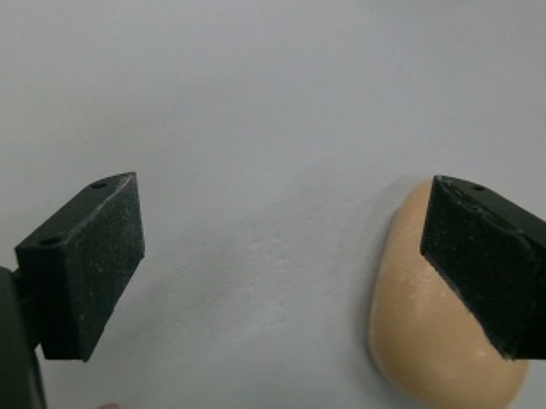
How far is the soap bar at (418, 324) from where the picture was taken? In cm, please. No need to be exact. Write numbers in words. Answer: twelve centimetres
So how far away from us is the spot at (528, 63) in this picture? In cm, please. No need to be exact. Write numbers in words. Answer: twenty-two centimetres
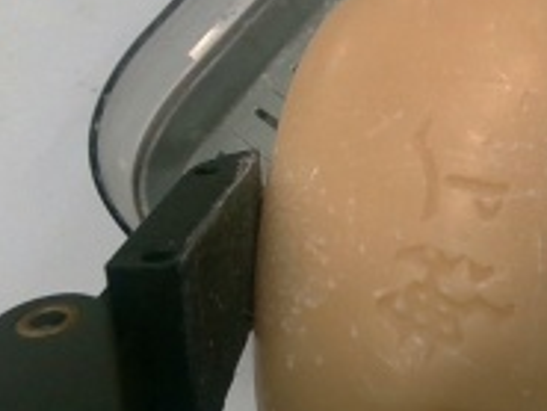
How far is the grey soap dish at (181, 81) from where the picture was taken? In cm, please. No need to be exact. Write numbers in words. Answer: eighteen centimetres
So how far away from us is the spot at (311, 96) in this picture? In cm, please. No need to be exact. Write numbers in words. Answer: nine centimetres
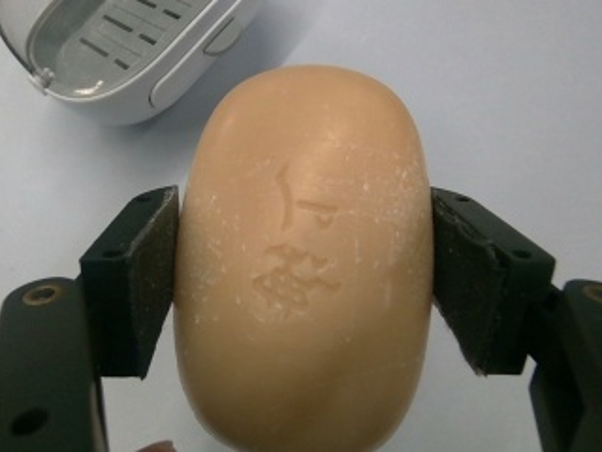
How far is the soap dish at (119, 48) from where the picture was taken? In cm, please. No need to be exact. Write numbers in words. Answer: eighteen centimetres
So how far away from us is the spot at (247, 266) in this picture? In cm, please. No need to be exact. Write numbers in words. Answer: eight centimetres
